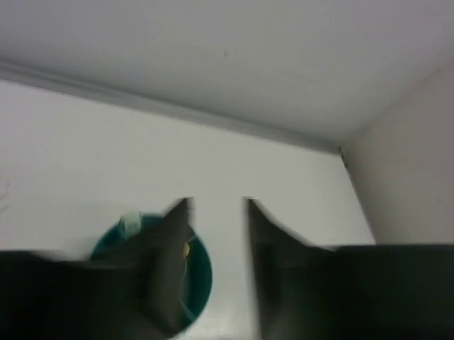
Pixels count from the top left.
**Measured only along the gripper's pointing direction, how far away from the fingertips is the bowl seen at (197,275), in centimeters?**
5

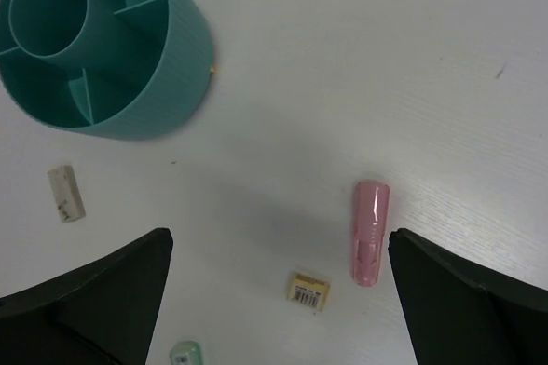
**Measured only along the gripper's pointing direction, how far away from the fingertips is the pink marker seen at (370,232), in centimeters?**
8

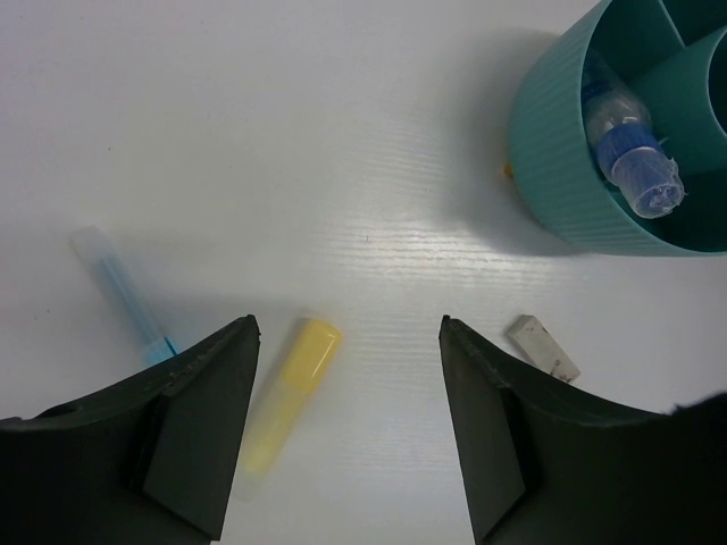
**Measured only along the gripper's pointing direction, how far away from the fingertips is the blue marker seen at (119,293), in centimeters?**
8

